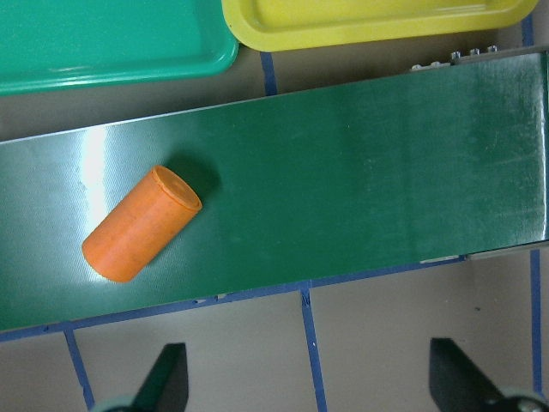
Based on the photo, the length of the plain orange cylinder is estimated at 9 cm.
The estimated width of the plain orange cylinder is 4 cm.
